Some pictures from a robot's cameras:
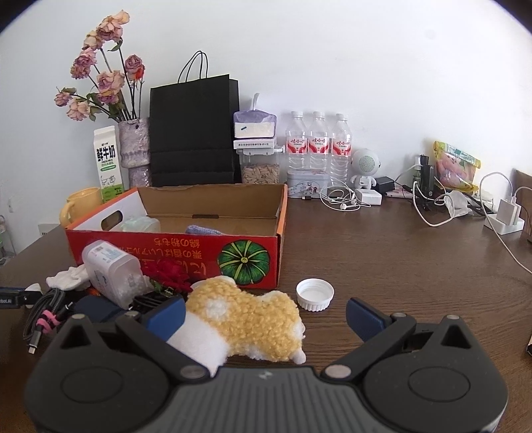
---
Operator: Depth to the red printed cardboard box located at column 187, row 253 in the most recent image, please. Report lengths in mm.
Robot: 273 mm.
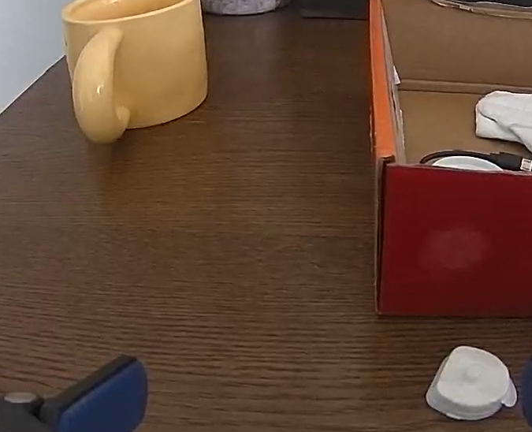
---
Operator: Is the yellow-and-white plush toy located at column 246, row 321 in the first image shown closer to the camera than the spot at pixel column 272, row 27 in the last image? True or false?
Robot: True.
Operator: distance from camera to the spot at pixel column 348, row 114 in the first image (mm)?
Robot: 625 mm.
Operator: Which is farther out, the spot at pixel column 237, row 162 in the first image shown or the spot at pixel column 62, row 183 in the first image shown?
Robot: The spot at pixel column 62, row 183 in the first image shown.
